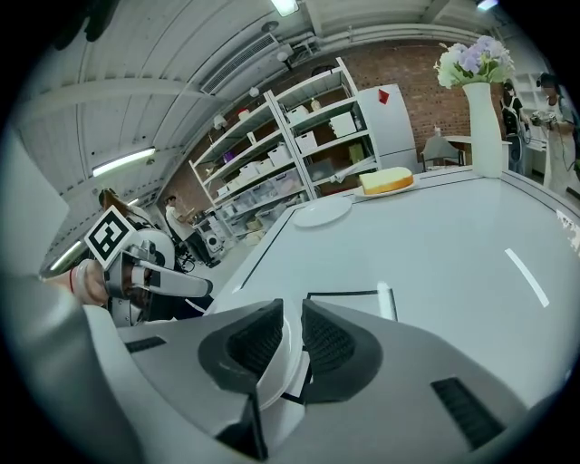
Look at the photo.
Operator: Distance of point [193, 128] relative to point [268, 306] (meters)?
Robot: About 4.09m
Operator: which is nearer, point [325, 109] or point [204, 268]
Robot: Point [325, 109]
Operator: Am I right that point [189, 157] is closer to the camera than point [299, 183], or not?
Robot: No
